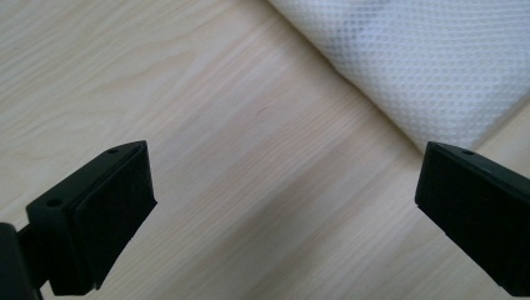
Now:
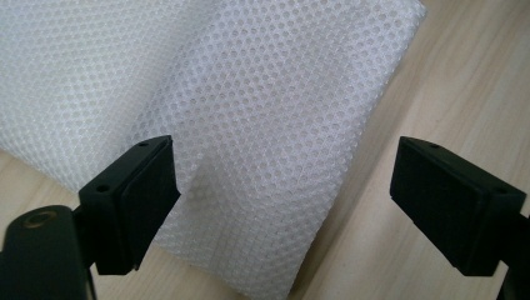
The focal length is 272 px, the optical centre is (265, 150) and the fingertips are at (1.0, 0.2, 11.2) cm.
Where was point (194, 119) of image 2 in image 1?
[408, 8]
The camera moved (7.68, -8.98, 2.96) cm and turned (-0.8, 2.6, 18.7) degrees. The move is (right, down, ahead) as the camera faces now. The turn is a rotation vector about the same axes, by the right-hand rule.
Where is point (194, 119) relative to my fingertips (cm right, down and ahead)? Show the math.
Same point in image 1: (408, 8)
Lens distortion: small
Corrected for the turn = (408, 8) rotated by (0.8, -2.6, -18.7) degrees = (341, -30)
Disparity in y = -30 - 119 = -149 px
Pixels from centre = -30 - 150 = -180 px
Depth = (focal length · move down - pixels from centre · move ahead) / disparity = (272 · (-8.98) - (-180) · 2.96) / (-149) = (-2442.56 - (-532.8)) / (-149) = -1909.76 / (-149) = 12.8 cm
Right of the camera = (x - centre x) · depth / focal length = (194 - 265) · 12.8 / 272 = -3.3 cm
Down from the camera = (y - centre y) · depth / focal length = (119 - 150) · 12.8 / 272 = -1.5 cm
From the fingertips = (right, down, depth) - fingertips = (-3.3, -1.5, 12.8) - (1.0, 0.2, 11.2) = (-4.3, -1.7, 1.6) cm
Between the fingers? no
